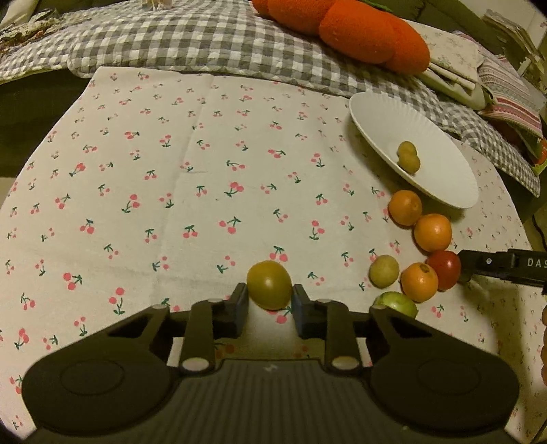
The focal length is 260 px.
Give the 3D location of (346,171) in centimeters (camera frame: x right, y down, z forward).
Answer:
(8.0, -6.1, 25.4)

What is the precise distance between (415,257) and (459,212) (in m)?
0.14

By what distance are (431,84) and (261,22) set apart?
18.24 inches

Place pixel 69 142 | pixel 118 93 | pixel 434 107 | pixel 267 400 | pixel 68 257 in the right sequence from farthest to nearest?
pixel 434 107
pixel 118 93
pixel 69 142
pixel 68 257
pixel 267 400

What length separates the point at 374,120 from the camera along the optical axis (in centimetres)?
30.4

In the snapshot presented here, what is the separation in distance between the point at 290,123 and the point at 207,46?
181 mm

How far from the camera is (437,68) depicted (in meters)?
0.45

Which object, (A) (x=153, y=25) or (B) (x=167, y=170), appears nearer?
(B) (x=167, y=170)

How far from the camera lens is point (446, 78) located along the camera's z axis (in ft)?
1.51

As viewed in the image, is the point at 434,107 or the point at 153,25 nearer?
the point at 153,25

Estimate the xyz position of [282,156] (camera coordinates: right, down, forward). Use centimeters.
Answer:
(1.3, -7.4, 24.9)

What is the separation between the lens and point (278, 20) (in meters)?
0.32

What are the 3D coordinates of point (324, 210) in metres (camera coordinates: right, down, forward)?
(0.048, -0.017, 0.222)

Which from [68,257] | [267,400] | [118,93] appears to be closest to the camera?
[267,400]

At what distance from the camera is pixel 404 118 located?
0.33 m

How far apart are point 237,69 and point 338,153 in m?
0.19

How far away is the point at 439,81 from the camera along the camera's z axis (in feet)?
1.51

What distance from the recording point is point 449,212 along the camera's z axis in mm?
271

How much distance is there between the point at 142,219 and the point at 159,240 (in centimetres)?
2.4

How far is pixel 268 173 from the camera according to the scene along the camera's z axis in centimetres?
23.3

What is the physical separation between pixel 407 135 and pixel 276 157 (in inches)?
8.99

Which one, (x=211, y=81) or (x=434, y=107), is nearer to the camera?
(x=211, y=81)

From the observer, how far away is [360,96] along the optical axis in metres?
0.30
